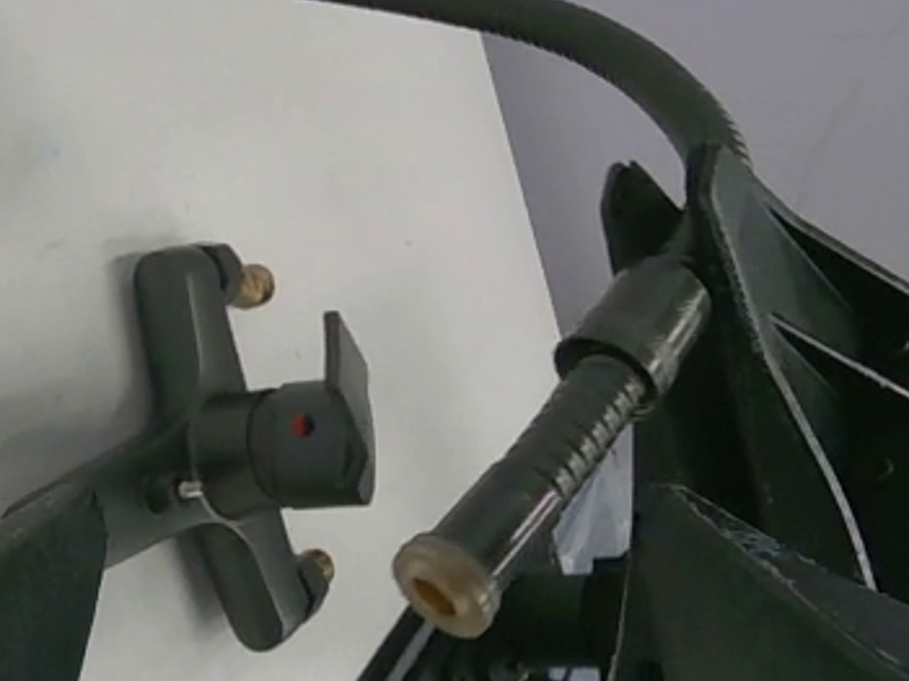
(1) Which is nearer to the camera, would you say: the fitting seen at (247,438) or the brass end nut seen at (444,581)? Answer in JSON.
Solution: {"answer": "brass end nut"}
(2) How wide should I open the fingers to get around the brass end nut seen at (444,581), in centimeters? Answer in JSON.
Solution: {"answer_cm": 1.7}
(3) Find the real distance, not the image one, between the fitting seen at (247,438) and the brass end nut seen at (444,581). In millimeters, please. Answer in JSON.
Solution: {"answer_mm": 241}
